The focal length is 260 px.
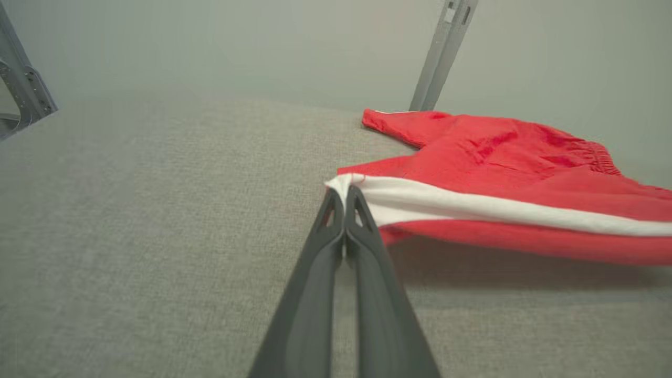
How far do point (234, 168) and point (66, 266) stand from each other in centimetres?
11.4

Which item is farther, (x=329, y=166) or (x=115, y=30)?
(x=115, y=30)

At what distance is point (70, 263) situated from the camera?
0.133 m

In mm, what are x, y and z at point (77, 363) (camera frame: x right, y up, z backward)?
(-112, -79, -104)

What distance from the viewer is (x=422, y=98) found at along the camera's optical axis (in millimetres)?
643

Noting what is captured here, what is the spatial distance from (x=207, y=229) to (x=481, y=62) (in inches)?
26.25

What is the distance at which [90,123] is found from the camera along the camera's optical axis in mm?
227

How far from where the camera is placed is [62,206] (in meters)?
0.158

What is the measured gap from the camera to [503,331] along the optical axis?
141 millimetres

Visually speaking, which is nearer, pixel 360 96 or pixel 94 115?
pixel 94 115

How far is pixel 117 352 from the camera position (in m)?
0.110

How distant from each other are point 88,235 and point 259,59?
517 mm

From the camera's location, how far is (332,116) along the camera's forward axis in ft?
0.987

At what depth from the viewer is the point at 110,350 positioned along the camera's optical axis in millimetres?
110

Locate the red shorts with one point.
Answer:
(514, 152)

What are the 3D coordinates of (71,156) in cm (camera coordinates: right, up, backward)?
(-20.6, 2.1, -19.3)

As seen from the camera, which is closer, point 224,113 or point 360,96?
point 224,113

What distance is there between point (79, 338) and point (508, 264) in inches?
9.67
